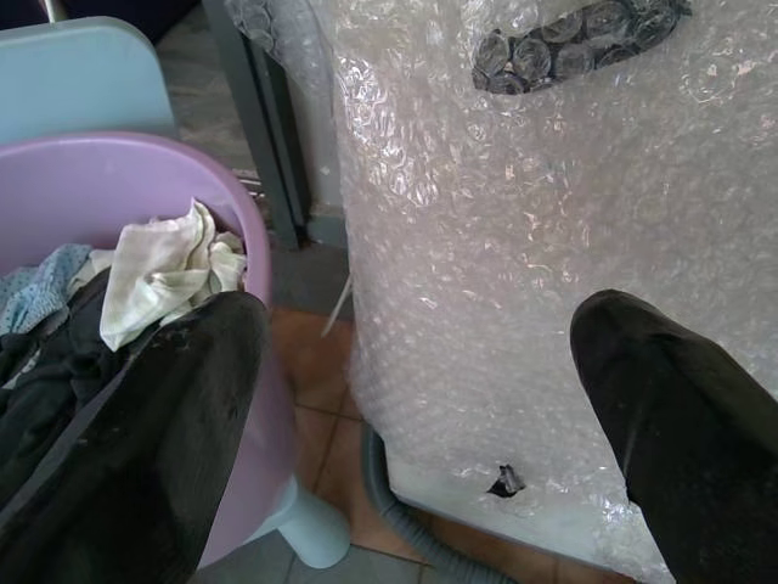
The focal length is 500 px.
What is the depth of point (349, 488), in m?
0.79
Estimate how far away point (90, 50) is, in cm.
38.1
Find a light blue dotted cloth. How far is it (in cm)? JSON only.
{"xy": [33, 292], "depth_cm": 37.2}
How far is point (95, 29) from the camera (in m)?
0.38
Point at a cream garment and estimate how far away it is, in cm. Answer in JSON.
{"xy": [150, 292], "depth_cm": 31.1}
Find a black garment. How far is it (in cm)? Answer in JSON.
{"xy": [77, 364], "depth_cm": 31.6}
